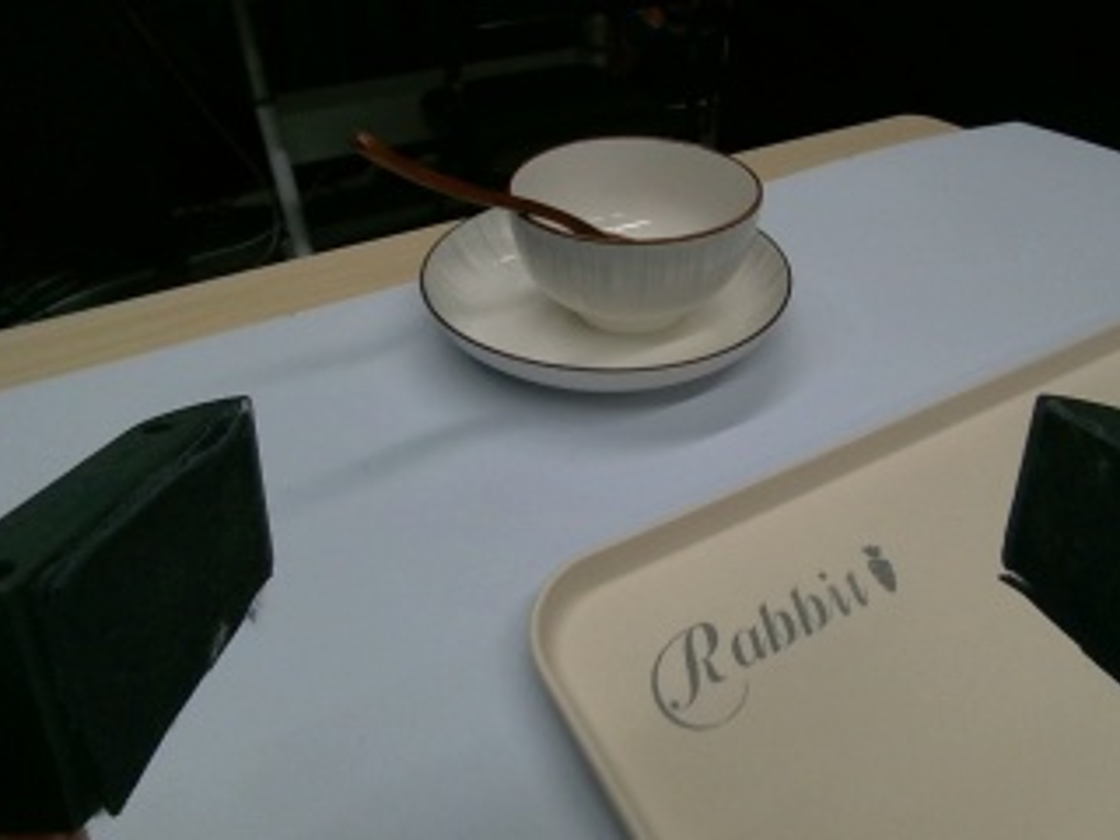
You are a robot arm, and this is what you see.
To grasp the bowl at pixel (663, 190), the gripper must open about 0.102 m.
